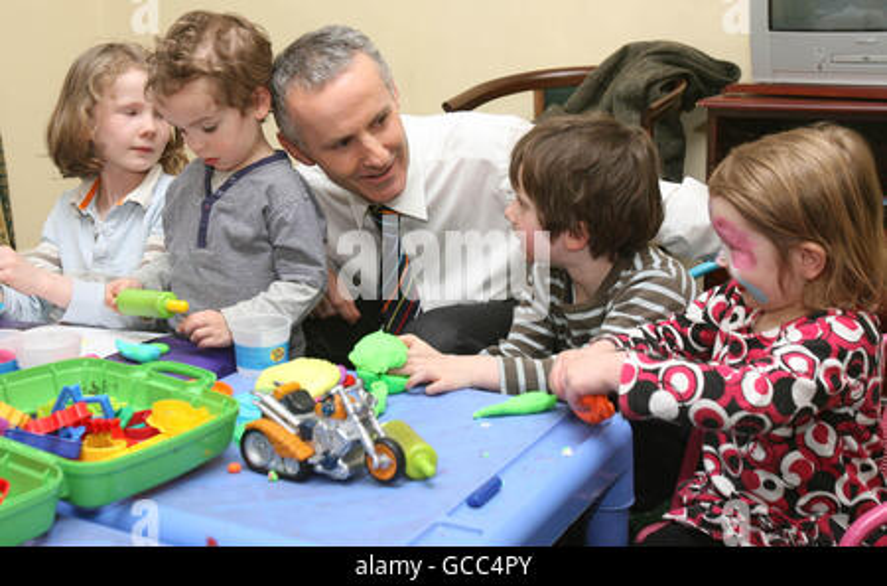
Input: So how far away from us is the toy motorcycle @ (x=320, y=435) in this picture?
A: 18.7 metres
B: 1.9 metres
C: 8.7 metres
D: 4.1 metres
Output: B
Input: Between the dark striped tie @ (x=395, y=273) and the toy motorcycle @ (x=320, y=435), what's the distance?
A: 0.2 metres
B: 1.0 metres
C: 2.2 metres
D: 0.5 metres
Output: B
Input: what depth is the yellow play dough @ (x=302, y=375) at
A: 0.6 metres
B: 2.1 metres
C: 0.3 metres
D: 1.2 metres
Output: B
